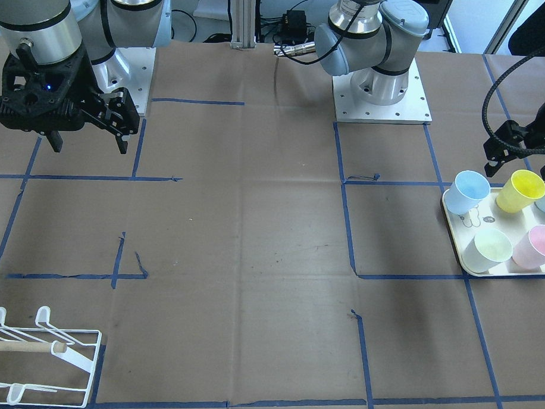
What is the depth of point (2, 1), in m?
0.38
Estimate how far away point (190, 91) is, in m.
1.10
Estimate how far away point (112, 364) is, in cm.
75.8
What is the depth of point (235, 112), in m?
1.08
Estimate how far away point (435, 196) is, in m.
0.98
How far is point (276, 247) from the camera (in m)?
0.89
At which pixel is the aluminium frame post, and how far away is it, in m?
(243, 9), 1.087 m
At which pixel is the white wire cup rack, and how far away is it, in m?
(40, 364), 0.746 m
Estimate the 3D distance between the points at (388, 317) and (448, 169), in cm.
41.6
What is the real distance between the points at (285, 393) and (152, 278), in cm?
34.4
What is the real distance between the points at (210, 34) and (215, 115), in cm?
138.9
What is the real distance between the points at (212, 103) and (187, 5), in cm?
156.7
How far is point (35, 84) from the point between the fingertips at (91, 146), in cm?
17.3
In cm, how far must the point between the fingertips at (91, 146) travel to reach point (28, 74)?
17.6
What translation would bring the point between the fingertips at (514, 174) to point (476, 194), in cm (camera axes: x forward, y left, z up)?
27.5, -7.4, -1.9
